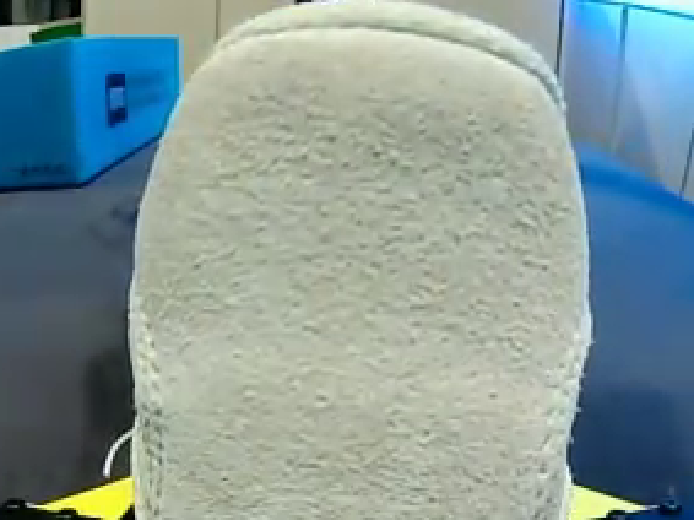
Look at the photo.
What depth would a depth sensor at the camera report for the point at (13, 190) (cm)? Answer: 44 centimetres.
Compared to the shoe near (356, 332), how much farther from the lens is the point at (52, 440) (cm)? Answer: 8 centimetres.
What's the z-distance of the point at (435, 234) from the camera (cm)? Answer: 7 centimetres.
